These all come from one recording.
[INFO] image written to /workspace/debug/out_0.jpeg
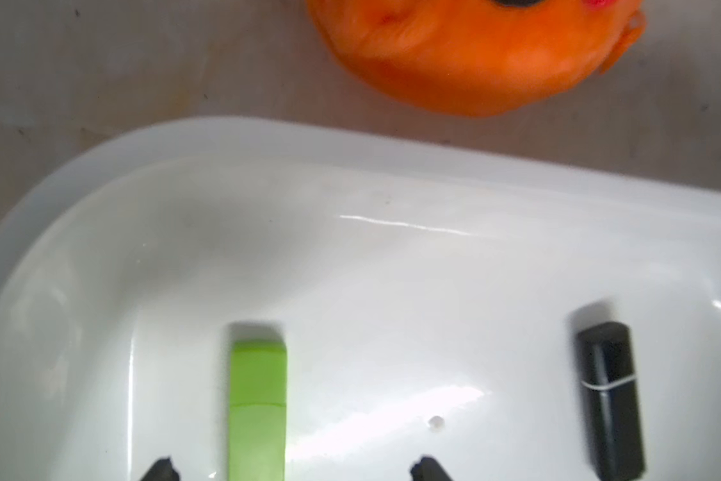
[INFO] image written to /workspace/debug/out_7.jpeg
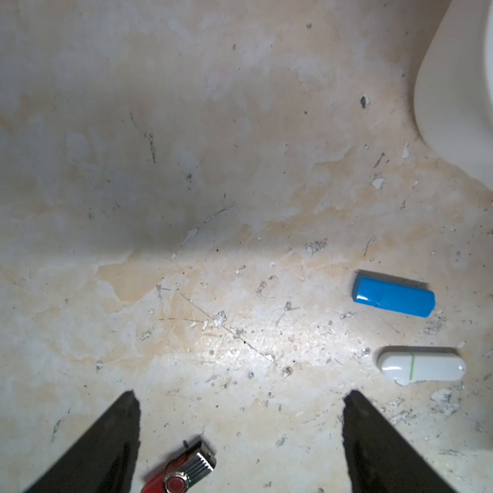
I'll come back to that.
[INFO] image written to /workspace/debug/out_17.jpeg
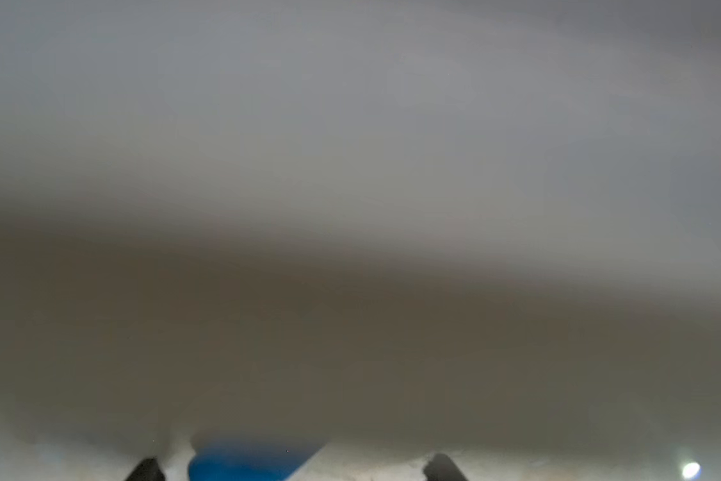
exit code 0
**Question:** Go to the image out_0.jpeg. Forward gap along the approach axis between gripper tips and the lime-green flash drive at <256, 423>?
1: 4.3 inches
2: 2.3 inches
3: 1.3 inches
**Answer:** 3

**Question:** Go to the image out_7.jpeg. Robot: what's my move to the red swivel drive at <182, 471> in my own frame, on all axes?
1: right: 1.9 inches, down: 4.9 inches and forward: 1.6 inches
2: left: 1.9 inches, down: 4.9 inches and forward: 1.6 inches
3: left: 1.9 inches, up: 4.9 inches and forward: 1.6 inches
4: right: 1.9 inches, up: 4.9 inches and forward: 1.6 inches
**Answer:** 2

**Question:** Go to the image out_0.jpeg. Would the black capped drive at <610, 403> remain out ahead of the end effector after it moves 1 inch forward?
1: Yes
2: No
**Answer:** 1

